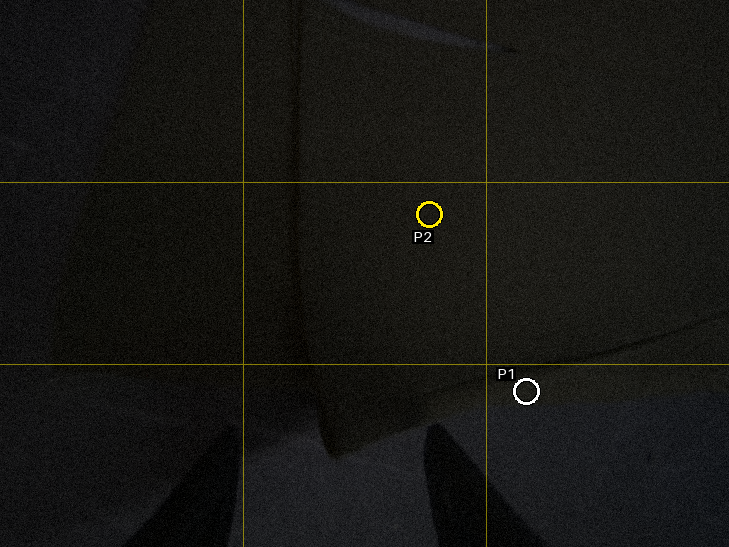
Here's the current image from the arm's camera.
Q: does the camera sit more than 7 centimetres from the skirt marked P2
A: Yes
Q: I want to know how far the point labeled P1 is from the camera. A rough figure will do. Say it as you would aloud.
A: Fourteen centimetres
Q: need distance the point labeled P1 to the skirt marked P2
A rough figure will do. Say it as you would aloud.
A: Nine centimetres
